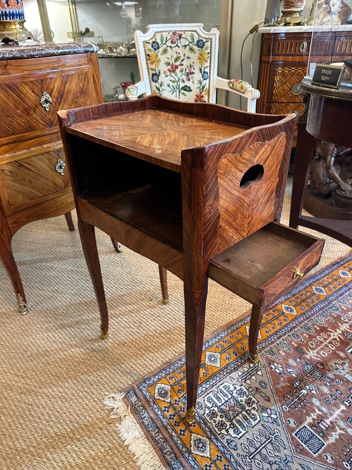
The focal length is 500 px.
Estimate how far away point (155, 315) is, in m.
1.736
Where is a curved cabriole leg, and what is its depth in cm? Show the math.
Pixel: (194, 344)
Opposite edges: (189, 423), (206, 277)
Span in the image = √((206 − 189)² + (423 − 277)²) = 147 px
Actual span ≈ 34.6 cm
Distance from the camera = focal length × actual span / span in the image = 500 × 34.6 / 147 = 117.7 cm
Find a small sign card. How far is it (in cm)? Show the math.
Pixel: (328, 75)
Opposite edges: (313, 77), (343, 73)
Span in the image = √((343 − 313)² + (77 − 73)²) = 30 px
Actual span ≈ 8.5 cm
Distance from the camera = focal length × actual span / span in the image = 500 × 8.5 / 30 = 141.7 cm
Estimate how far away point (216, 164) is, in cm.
101.9
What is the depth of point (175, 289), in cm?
187.7
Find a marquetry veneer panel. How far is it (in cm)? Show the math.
Pixel: (249, 193)
Opposite edges: (220, 251), (279, 134)
Span in the image = √((279 − 220)² + (251 − 134)²) = 131 px
Actual span ≈ 29.5 cm
Distance from the camera = focal length × actual span / span in the image = 500 × 29.5 / 131 = 112.6 cm
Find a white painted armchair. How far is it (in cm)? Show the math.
Pixel: (183, 65)
Opposite edges: (135, 45), (259, 93)
Span in the image = √((259 − 135)² + (93 − 45)²) = 133 px
Actual span ≈ 59.3 cm
Distance from the camera = focal length × actual span / span in the image = 500 × 59.3 / 133 = 222.9 cm
